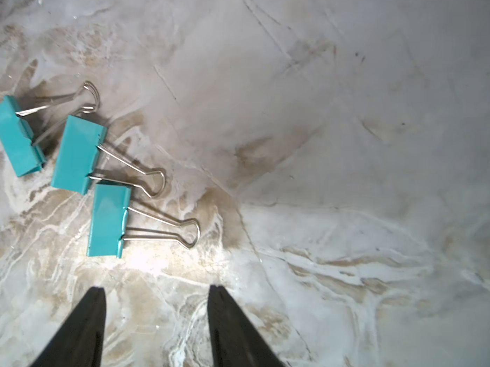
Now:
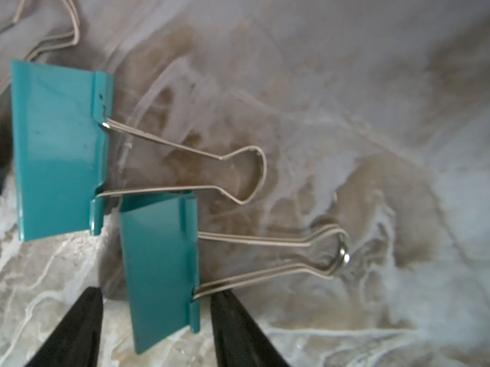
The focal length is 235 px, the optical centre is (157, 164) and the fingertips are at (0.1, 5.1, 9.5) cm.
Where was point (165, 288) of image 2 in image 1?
[108, 227]
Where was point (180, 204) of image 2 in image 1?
[124, 189]
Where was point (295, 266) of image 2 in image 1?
[174, 237]
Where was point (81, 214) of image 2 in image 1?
[79, 184]
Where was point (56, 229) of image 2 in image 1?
[66, 188]
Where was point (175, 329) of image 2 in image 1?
[109, 254]
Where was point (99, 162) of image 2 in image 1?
[92, 162]
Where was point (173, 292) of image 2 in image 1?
[112, 233]
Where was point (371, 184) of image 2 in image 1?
[212, 201]
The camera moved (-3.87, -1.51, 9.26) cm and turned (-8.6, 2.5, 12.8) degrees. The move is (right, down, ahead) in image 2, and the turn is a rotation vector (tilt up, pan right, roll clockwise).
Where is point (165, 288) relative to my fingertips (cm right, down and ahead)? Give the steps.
In image 1: (108, 227)
Lens distortion: small
Without the rotation = (108, 227) rotated by (8.6, -2.5, -12.8) degrees = (110, 201)
Disparity in y = 201 - 288 = -87 px
Pixels from centre = 201 - 164 = 37 px
Depth = (focal length * move down - pixels from centre * move ahead) / disparity = (235 * (-1.51) - 37 * 9.26) / (-87) = (-354.85 - 342.62) / (-87) = -697.47 / (-87) = 8.0 cm
Right of the camera ≈ 0.3 cm
Down from the camera ≈ 4.0 cm
Offset = (right, down, depth) - fingertips = (0.3, 4.0, 8.0) - (0.1, 5.1, 9.5) = (0.2, -1.1, -1.5) cm
Would closing now pinch that exact spot? maybe
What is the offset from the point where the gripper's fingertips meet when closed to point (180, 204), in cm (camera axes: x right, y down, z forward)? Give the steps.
In image 1: (124, 189)
Lens distortion: small
Without the rotation = (124, 189) rotated by (8.6, -2.5, -12.8) degrees = (116, 162)
Disparity in x = 116 - 180 = -64 px
Pixels from centre = 116 - 157 = -41 px
Depth = (focal length * move right - pixels from centre * move ahead) / disparity = (235 * (-3.87) - (-41) * 9.26) / (-64) = (-909.45 - (-379.66)) / (-64) = -529.79 / (-64) = 8.3 cm
Right of the camera = (x - centre x) * depth / focal length = (180 - 157) * 8.3 / 235 = 0.8 cm
Down from the camera = (y - centre y) * depth / focal length = (204 - 164) * 8.3 / 235 = 1.4 cm
Offset = (right, down, depth) - fingertips = (0.8, 1.4, 8.3) - (0.1, 5.1, 9.5) = (0.7, -3.7, -1.2) cm
Would closing now pinch that exact spot? no
